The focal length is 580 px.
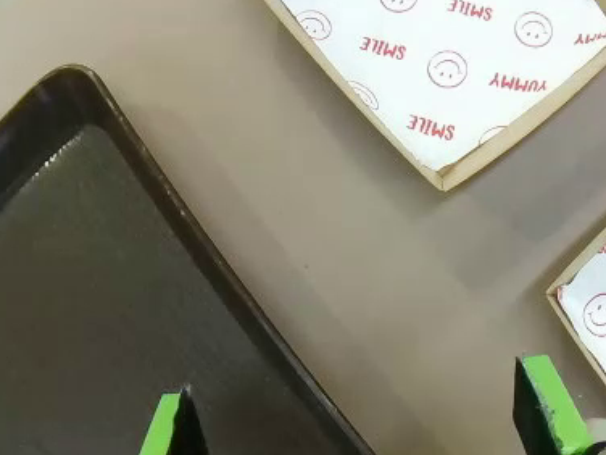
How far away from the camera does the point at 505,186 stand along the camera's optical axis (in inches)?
9.35

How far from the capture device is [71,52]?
28.9 cm

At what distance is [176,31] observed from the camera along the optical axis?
27.7 cm

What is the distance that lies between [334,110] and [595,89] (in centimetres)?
11.9

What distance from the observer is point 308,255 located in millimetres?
251

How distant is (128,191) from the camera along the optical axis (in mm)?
269

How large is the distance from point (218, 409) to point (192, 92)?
0.481ft

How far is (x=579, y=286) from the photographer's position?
22.7 cm

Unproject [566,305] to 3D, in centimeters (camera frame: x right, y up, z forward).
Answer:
(11.0, -3.4, 22.6)

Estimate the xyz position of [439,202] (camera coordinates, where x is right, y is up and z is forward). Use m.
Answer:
(0.058, 0.010, 0.242)

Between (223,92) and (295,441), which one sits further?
(223,92)

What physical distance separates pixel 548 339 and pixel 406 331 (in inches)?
2.39

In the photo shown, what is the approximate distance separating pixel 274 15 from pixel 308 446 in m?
0.198

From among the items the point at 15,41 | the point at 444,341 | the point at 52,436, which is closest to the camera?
the point at 444,341

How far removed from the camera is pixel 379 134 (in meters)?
0.251

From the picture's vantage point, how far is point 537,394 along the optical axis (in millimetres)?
112

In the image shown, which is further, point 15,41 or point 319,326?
point 15,41

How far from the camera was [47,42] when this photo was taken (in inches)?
11.55

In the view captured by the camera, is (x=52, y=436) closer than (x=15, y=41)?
Yes

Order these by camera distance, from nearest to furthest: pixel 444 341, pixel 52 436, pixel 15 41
1. pixel 444 341
2. pixel 52 436
3. pixel 15 41

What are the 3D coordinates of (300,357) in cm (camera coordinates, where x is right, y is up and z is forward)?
(-0.1, -5.6, 24.8)

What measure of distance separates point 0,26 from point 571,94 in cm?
31.4

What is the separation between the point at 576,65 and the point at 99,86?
0.722ft
